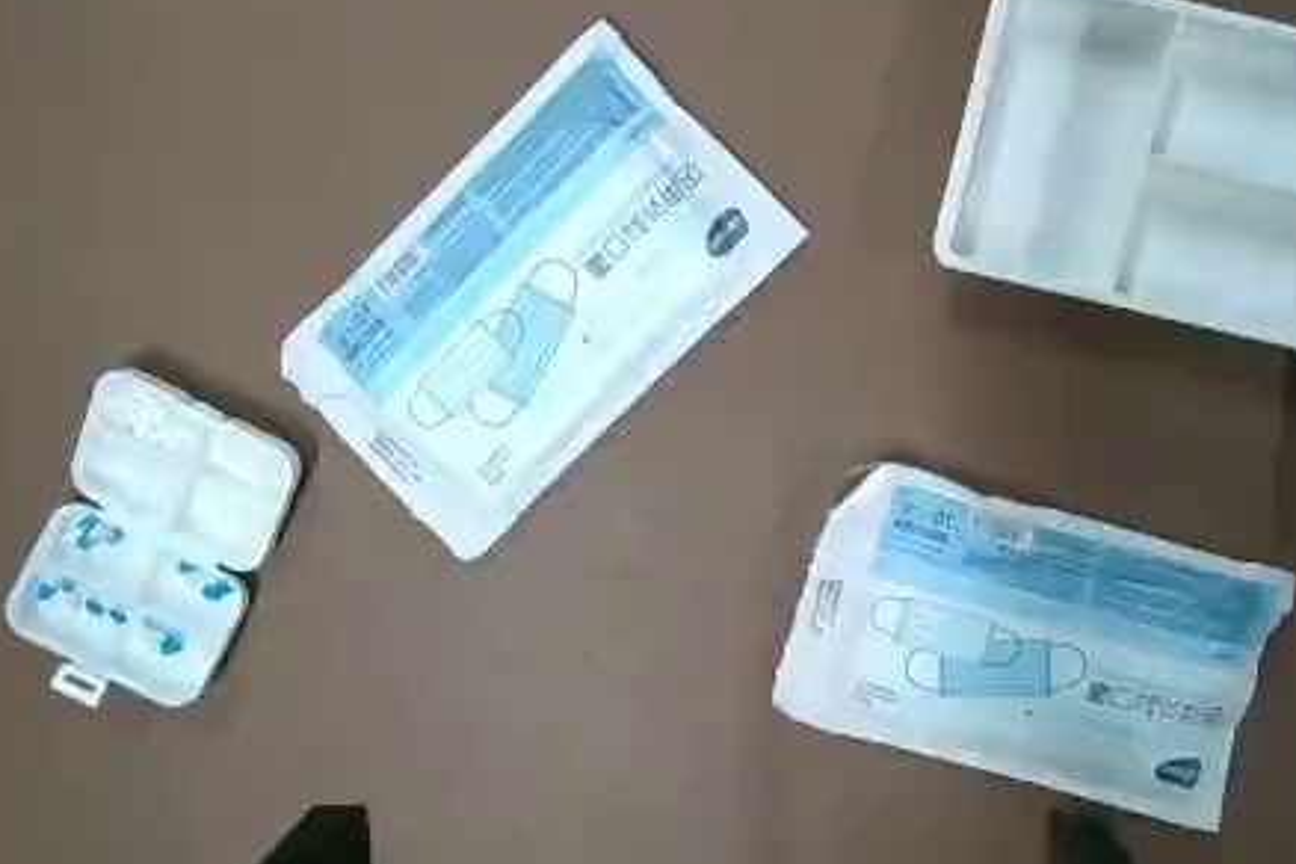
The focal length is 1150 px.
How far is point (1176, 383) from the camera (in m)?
0.58
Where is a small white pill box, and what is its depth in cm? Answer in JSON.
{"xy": [131, 587], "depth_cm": 60.1}
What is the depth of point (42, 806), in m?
0.63
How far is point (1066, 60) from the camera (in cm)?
56.5
